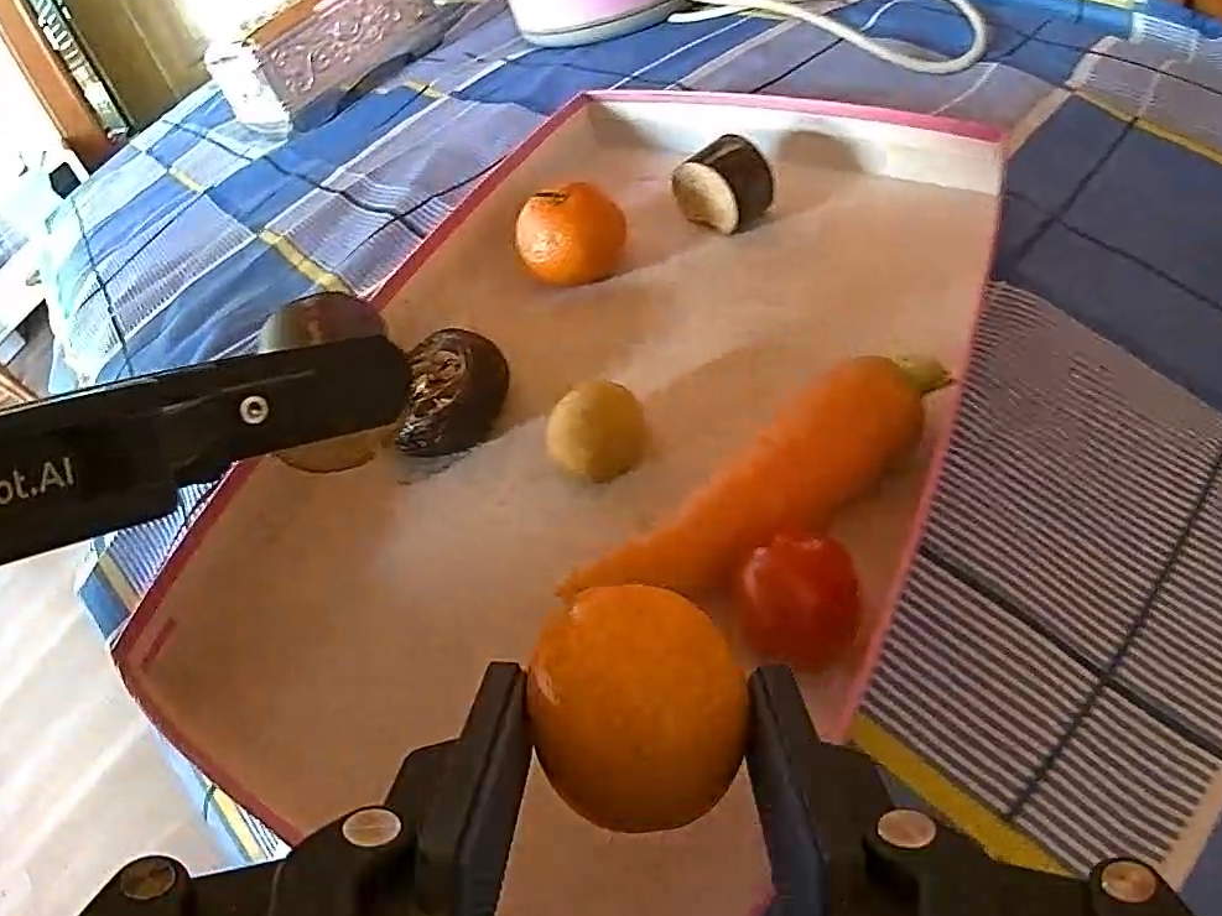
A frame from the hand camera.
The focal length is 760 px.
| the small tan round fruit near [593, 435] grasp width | 27 mm |
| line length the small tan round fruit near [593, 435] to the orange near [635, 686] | 106 mm |
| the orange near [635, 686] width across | 32 mm |
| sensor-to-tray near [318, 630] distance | 206 mm |
